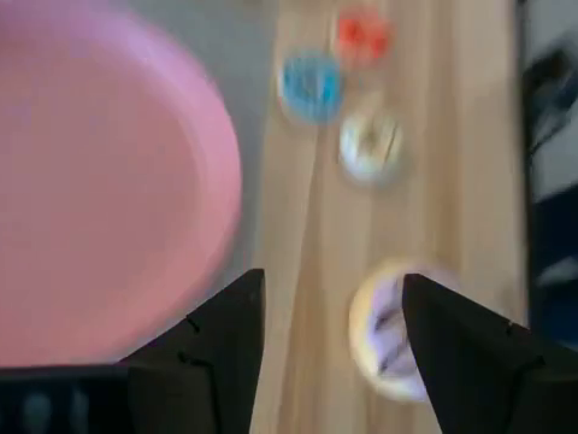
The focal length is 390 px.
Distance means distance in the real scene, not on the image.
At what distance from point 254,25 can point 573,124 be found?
1.042ft

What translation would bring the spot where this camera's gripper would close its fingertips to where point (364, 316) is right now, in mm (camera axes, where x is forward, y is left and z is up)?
(149, -36, -46)

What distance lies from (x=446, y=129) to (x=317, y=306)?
18.5cm

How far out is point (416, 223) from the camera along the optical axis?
289 millimetres

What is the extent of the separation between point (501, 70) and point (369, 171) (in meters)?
0.191

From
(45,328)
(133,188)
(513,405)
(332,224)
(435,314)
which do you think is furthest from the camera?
(332,224)

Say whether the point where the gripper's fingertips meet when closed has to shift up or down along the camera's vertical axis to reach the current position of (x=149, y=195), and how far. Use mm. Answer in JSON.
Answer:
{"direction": "up", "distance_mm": 32}

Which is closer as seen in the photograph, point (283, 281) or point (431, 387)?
point (431, 387)

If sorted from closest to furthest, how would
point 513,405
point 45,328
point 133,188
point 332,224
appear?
point 513,405
point 45,328
point 133,188
point 332,224

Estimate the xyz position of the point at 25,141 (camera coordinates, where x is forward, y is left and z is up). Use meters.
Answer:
(0.216, 0.143, 0.041)

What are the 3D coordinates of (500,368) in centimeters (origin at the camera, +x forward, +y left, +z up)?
(6.3, -3.6, -2.5)

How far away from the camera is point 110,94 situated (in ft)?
0.769

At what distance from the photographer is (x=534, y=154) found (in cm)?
33.9

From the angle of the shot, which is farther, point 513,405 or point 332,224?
point 332,224

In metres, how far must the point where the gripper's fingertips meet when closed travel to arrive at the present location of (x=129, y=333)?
0.137

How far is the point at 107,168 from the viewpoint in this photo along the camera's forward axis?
225mm

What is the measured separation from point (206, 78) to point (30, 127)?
0.100 m

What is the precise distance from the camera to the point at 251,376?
8.6cm

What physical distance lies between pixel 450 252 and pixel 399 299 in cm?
6.0

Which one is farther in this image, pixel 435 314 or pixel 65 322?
pixel 65 322

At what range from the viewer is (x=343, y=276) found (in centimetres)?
26.1

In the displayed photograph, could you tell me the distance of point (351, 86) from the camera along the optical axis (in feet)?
0.977

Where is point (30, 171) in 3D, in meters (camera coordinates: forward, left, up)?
(0.213, 0.138, 0.024)

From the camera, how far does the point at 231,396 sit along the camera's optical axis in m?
0.070

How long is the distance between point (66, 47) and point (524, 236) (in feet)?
1.181

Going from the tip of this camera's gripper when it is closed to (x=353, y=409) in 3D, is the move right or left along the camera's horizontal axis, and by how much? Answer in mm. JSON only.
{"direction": "right", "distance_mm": 26}

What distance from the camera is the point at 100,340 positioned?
0.630 ft
